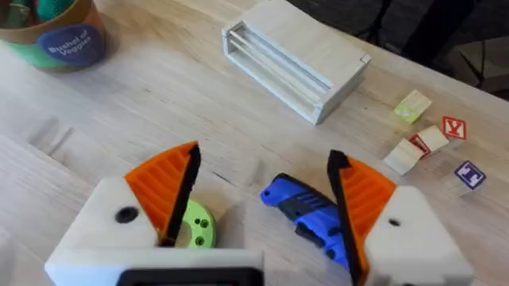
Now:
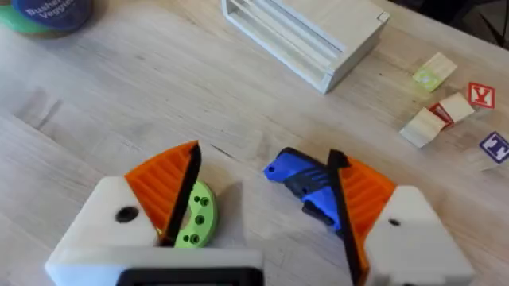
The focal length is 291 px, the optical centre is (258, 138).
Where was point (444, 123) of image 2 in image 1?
[423, 152]
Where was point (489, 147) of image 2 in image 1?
[463, 174]
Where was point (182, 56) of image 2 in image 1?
[186, 90]
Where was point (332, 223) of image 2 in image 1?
[323, 245]
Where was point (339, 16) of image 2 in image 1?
[327, 57]
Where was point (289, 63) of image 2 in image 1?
[283, 97]
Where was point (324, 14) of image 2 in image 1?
[314, 56]
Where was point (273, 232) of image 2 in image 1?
[269, 253]
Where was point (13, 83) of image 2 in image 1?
[28, 112]
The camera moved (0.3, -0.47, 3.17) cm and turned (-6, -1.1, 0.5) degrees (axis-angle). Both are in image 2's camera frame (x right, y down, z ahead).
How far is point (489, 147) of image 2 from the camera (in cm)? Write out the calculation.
In image 1: (463, 174)
Lens distortion: small
Corrected for the turn = (463, 174) rotated by (6, 1.1, -0.5) degrees = (470, 142)
Shift in x = 470 - 489 = -19 px
Pixels from centre = 470 - 258 = 212 px
Depth = (focal length · move right - pixels from centre · move ahead) / shift = (291 · 0.3 - 212 · 3.17) / (-19) = (87.3 - 672.04) / (-19) = -584.74 / (-19) = 30.8 cm
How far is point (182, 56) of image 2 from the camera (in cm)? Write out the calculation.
In image 1: (186, 90)
Lens distortion: small
Corrected for the turn = (186, 90) rotated by (6, 1.1, -0.5) degrees = (190, 59)
Shift in x = 190 - 182 = 8 px, too small to triangulate
Depth by eye ≈ 39.0 cm
